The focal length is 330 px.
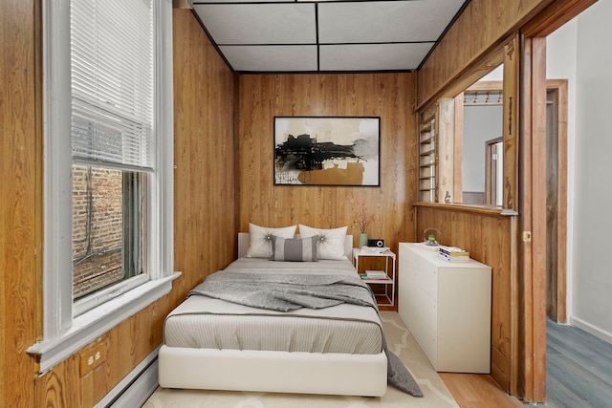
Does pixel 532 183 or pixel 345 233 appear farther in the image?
pixel 345 233

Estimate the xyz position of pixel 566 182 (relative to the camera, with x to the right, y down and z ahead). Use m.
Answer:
(2.43, -0.20, 3.07)

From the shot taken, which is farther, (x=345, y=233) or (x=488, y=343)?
(x=345, y=233)

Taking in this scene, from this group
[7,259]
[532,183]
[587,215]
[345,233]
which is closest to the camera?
[7,259]

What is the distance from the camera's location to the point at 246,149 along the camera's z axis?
4102 mm

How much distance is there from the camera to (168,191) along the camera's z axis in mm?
2205

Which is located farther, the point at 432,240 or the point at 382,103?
the point at 382,103

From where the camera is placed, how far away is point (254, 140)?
4.09 m

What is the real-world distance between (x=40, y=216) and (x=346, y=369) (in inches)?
67.8

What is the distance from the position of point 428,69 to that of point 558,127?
4.43ft

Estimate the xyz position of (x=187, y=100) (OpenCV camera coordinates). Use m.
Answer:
(-0.93, -0.82, 2.61)

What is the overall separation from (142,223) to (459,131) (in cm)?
290

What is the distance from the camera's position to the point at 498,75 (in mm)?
3078

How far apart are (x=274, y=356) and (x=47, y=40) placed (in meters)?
1.90

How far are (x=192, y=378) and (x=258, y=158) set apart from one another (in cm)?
266

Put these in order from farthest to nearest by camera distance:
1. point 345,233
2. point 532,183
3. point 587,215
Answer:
1. point 345,233
2. point 587,215
3. point 532,183

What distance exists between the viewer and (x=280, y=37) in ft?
10.4

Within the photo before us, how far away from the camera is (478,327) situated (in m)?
2.31

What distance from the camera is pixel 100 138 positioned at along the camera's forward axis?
64.6 inches

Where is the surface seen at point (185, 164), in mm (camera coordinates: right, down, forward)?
(-936, -303, 2553)

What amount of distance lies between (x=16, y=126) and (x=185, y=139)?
4.58ft

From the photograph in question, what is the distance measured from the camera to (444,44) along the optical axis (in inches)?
121

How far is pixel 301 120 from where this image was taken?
13.3 feet
